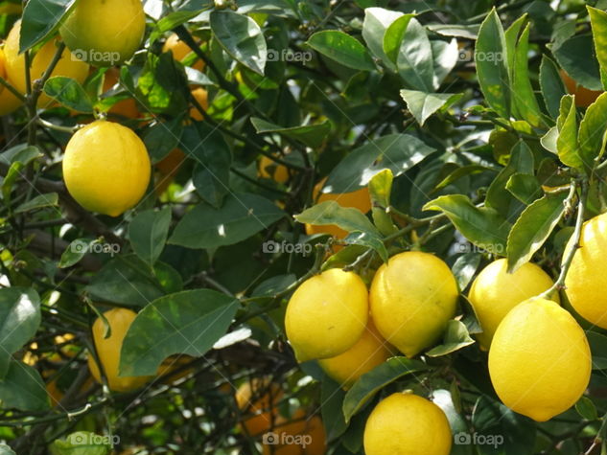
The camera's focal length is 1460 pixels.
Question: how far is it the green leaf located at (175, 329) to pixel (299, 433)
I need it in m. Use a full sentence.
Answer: The segment joining the green leaf located at (175, 329) and pixel (299, 433) has a length of 0.320 meters.

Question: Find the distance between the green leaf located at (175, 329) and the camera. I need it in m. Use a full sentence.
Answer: The depth of the green leaf located at (175, 329) is 1.039 meters.

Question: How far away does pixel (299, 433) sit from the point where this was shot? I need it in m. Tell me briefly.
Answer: Along the camera's viewing axis, pixel (299, 433) is 1.335 meters out.

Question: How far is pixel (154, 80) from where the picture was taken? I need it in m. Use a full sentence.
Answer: In this image, the depth of pixel (154, 80) is roughly 1.150 meters.

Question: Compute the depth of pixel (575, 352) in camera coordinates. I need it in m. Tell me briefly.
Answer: Pixel (575, 352) appears at a camera distance of 0.885 meters.

